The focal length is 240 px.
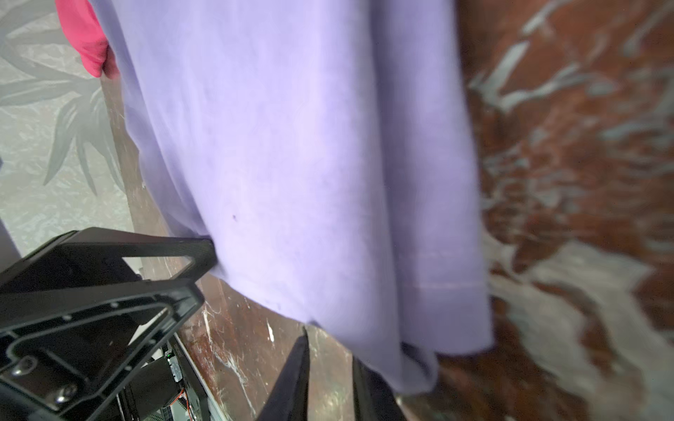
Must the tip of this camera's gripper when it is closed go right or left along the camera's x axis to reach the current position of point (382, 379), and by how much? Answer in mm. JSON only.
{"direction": "right", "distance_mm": 17}

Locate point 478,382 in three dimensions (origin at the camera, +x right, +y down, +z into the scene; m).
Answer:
(0.043, 0.045, 0.067)

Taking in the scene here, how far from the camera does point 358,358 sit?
0.079m

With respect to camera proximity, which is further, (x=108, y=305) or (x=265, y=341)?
(x=265, y=341)

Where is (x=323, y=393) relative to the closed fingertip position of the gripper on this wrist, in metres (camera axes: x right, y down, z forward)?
(-0.001, 0.037, 0.028)

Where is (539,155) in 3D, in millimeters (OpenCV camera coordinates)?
(44, -11, 50)

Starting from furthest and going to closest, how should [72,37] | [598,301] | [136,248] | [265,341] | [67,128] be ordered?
1. [67,128]
2. [72,37]
3. [265,341]
4. [136,248]
5. [598,301]

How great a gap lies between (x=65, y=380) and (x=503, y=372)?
176mm

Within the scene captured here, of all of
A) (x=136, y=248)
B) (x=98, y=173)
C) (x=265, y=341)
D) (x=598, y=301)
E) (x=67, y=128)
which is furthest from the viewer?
(x=98, y=173)

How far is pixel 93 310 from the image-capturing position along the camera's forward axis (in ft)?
0.340

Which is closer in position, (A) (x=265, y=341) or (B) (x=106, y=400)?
(B) (x=106, y=400)

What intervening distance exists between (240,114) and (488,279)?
82 mm

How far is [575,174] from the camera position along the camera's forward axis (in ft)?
0.153

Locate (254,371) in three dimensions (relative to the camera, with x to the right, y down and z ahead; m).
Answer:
(-0.057, 0.115, 0.182)

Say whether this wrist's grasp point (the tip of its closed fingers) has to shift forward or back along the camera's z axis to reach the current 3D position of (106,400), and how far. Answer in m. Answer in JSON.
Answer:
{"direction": "forward", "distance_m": 0.021}

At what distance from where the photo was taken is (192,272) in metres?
0.143

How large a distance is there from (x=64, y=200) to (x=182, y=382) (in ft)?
1.407

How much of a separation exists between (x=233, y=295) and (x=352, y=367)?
127 millimetres

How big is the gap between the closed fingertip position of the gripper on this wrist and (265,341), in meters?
0.082

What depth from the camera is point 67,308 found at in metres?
0.097

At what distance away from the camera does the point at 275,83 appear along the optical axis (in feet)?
0.201

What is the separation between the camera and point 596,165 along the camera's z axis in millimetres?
45

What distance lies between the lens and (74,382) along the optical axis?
4.34 inches

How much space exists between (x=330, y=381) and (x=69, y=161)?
655 mm

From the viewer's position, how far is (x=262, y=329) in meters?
0.158

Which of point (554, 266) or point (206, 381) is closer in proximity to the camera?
point (554, 266)
